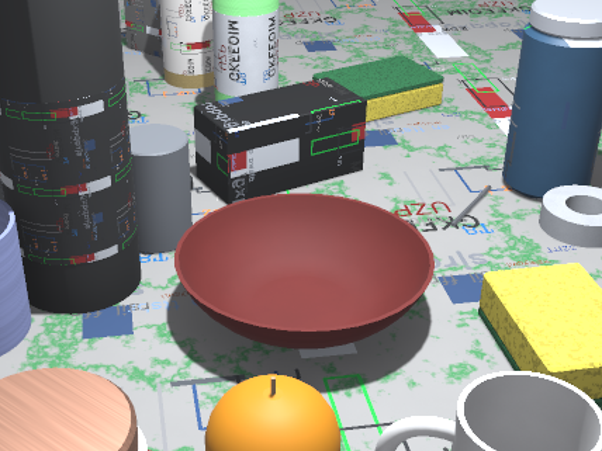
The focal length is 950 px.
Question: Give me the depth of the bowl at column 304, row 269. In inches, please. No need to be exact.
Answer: ~27 inches

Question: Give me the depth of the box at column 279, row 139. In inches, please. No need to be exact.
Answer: ~30 inches

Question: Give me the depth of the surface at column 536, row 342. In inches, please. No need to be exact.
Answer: ~22 inches

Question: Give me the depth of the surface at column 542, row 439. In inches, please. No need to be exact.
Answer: ~19 inches

